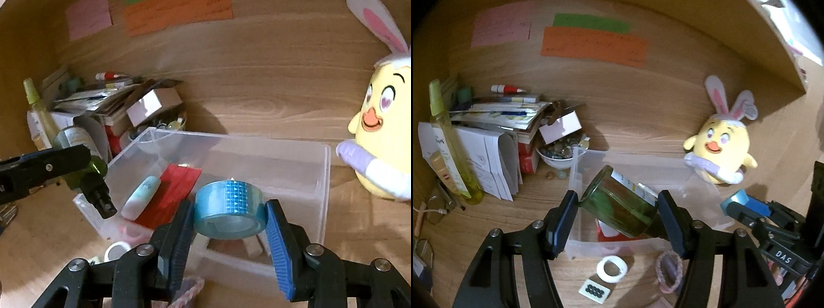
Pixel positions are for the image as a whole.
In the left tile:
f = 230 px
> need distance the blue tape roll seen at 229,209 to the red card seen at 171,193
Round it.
approximately 19 centimetres
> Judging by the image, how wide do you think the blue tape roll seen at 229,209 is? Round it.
approximately 4 centimetres
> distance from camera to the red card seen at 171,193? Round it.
approximately 28 centimetres
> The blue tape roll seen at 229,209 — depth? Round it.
approximately 11 centimetres
